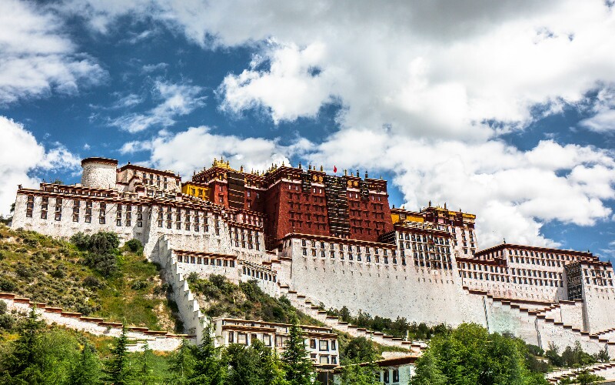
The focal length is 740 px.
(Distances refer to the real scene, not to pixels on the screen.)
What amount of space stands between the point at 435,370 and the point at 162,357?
83.4 feet

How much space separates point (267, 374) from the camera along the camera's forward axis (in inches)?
2338

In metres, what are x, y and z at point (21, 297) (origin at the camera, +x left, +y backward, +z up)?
(27.29, -70.38, -10.00)

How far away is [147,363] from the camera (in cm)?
5753

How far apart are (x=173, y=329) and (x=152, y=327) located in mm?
2272

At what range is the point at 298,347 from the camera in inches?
2435

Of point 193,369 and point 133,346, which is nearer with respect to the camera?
point 193,369

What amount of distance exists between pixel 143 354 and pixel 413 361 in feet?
79.7

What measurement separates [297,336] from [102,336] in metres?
20.7

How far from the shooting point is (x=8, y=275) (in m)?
77.9

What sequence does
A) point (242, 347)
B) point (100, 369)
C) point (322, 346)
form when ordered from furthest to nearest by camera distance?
point (322, 346) > point (242, 347) > point (100, 369)

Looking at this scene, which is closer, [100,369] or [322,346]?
[100,369]

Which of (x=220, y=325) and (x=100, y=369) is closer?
(x=100, y=369)

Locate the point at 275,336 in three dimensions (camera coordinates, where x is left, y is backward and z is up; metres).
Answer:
(3.22, -74.44, -14.53)

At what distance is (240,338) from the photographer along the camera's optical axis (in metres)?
71.7

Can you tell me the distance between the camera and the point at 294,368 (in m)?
60.1

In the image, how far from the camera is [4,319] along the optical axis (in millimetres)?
66312

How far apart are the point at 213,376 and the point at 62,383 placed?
11.1m

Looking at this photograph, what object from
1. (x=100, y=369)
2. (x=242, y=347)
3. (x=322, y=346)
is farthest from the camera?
(x=322, y=346)

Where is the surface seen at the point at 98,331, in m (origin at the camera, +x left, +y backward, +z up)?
(20.25, -71.62, -13.46)

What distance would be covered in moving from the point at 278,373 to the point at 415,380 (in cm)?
1289

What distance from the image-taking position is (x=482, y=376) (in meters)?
72.3

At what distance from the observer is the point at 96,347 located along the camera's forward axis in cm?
6825
